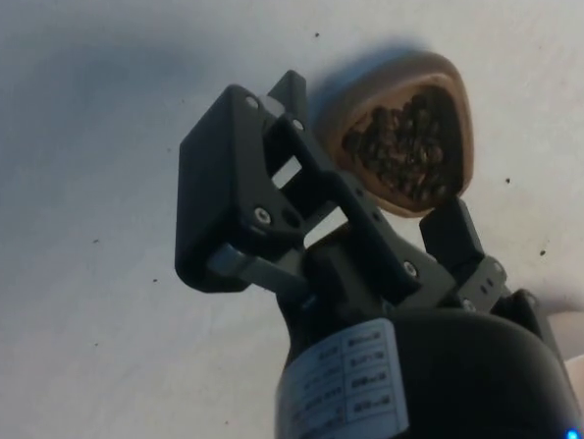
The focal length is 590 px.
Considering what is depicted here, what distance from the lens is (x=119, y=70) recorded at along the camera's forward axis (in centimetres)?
27.1

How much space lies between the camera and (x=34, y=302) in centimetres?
35.2

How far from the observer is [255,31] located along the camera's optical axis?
0.27 m

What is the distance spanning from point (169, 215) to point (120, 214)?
2.6 centimetres

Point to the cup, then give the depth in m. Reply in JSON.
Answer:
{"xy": [401, 144], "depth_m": 0.307}

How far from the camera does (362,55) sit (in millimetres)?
284

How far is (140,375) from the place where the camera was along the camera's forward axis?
41.0cm

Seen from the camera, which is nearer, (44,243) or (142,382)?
(44,243)

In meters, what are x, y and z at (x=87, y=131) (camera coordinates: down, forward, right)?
(-0.042, 0.287, -0.098)

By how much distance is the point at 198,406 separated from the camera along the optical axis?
442 mm

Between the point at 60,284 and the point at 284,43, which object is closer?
the point at 284,43

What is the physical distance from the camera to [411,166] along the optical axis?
0.32 metres

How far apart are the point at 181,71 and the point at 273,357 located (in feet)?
0.73

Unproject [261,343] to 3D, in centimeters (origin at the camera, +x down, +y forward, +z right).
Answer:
(8.5, 40.7, -2.1)

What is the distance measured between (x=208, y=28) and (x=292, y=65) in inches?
1.66

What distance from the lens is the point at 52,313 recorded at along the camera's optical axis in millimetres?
360

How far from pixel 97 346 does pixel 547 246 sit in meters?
0.30

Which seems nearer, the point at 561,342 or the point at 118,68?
the point at 118,68
